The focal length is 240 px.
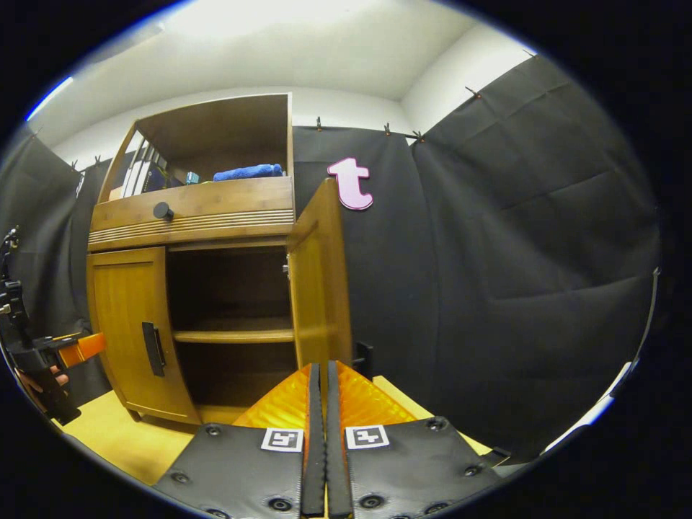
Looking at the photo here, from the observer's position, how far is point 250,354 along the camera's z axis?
0.74 m

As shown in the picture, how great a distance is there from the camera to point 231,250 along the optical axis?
49.0 cm

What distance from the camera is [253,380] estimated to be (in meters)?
0.69

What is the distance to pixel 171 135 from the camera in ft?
1.93

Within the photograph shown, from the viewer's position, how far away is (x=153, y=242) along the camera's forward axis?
1.236 ft

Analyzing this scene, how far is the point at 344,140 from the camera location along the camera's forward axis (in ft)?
3.52

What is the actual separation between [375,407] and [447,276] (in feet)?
3.27

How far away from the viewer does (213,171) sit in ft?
2.61

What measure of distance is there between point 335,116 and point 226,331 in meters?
1.70

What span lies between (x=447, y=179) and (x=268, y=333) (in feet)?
3.55

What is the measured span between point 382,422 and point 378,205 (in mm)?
1022

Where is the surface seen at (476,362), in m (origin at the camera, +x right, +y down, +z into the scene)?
(0.555, 0.465, 0.755)

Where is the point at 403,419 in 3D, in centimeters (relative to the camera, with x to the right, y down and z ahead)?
(2.7, 7.4, 7.2)

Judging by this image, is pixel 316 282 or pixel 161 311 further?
pixel 161 311

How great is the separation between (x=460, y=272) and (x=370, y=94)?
181.7 centimetres

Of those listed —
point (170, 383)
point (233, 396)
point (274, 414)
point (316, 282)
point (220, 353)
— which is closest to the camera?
point (274, 414)

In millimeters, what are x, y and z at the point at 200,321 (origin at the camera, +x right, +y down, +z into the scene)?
(-409, 202, 537)

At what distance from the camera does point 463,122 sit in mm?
891

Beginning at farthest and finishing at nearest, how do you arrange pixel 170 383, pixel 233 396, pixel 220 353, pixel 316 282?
pixel 220 353
pixel 233 396
pixel 170 383
pixel 316 282

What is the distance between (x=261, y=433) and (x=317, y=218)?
0.653ft

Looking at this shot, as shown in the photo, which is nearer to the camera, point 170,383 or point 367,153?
point 170,383

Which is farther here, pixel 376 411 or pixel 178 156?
pixel 178 156

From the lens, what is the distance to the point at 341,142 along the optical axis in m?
1.06
